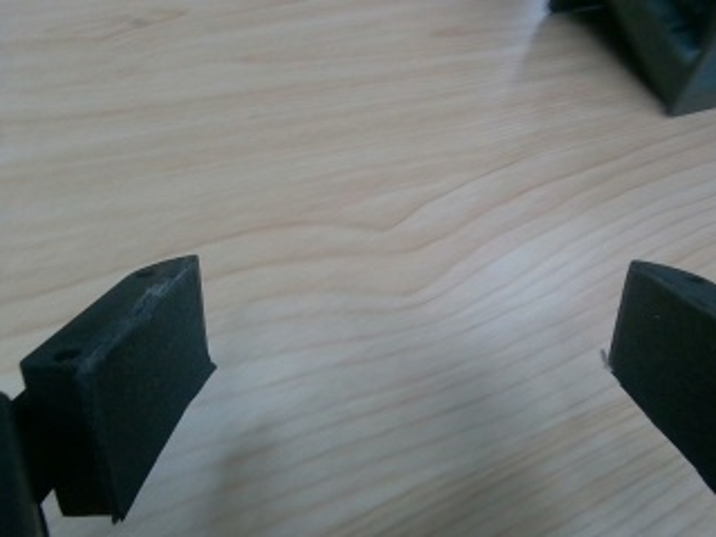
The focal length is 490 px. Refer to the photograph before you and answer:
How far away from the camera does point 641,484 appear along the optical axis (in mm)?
110

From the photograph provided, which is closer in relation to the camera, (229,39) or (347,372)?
(347,372)

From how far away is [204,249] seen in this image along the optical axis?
14.7 centimetres

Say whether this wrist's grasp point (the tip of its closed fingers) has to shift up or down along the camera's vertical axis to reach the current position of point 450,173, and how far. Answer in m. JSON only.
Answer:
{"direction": "up", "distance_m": 0.041}

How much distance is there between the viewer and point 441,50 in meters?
0.221

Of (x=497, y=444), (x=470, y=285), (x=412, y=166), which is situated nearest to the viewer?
(x=497, y=444)

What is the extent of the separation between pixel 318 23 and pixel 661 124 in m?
0.158

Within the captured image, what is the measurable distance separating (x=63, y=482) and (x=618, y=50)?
0.875 feet

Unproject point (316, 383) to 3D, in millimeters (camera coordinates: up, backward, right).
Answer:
(-29, -122, -10)

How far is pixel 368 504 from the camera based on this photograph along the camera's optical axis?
0.106 m

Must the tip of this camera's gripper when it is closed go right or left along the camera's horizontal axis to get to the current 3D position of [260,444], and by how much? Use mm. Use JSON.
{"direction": "left", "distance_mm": 34}

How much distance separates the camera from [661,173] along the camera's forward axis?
175mm

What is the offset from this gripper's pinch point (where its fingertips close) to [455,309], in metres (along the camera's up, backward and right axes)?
(-0.004, -0.024, 0.016)

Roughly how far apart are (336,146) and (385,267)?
0.187ft

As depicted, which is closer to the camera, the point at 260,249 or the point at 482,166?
the point at 260,249

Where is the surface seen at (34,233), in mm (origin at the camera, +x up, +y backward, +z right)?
(10, -147, -98)

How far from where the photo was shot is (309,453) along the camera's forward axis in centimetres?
11.2

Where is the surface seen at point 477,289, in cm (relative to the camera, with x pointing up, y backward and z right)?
(-0.6, -14.1, 3.5)

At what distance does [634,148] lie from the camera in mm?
184

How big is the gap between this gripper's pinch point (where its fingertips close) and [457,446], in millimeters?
37

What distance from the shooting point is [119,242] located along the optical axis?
14.7cm

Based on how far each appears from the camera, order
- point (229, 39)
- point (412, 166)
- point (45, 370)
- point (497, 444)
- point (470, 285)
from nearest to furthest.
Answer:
1. point (45, 370)
2. point (497, 444)
3. point (470, 285)
4. point (412, 166)
5. point (229, 39)

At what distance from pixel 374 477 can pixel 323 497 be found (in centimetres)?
1.2

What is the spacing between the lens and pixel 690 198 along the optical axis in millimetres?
168

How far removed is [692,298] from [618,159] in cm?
12.1

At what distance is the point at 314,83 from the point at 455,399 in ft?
0.468

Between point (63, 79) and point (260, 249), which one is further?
point (63, 79)
